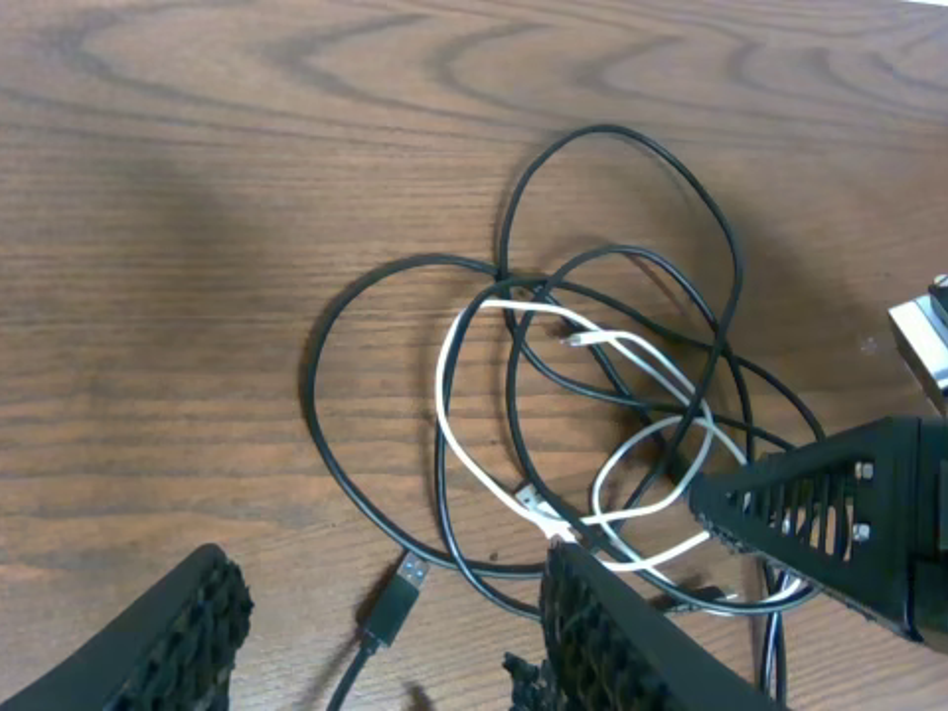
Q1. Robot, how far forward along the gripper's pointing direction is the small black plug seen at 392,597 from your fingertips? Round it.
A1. About 5 inches.

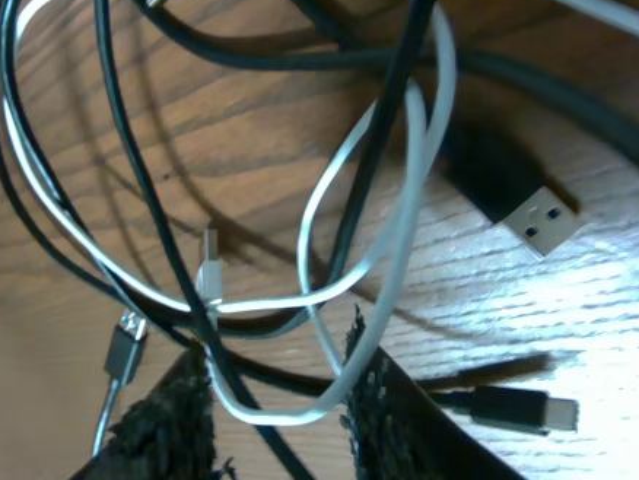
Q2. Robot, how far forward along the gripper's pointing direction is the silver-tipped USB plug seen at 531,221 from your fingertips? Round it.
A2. About 1 inch.

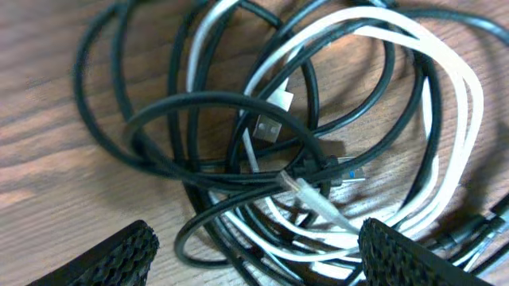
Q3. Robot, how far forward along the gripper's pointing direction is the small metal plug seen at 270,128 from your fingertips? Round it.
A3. About 2 inches.

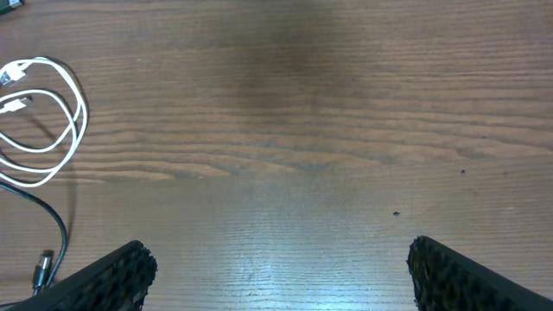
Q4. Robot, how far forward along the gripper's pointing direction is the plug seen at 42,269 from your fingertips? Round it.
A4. About 6 inches.

